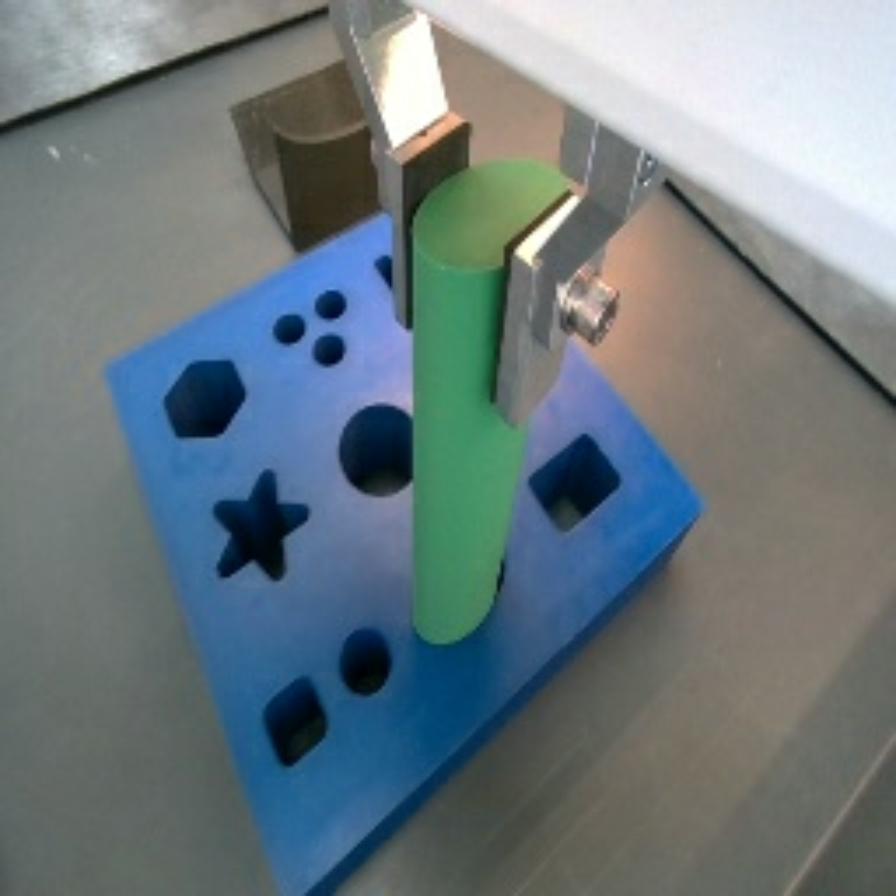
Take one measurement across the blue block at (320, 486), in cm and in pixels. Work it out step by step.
Physical size ≈ 23.6 cm
Edges: (185, 323), (506, 712)
Size in the image = √((506 − 185)² + (712 − 323)²) = 504 px
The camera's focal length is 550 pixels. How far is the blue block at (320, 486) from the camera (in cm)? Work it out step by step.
Distance = focal length × physical size ÷ size in the image = 550 × 23.6 ÷ 504 = 25.8 cm
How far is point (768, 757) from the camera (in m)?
0.272
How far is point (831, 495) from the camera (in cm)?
33.9
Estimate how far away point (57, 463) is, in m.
0.331
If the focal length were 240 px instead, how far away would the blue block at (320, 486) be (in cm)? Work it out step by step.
Distance = focal length × physical size ÷ size in the image = 240 × 23.6 ÷ 504 = 11.2 cm
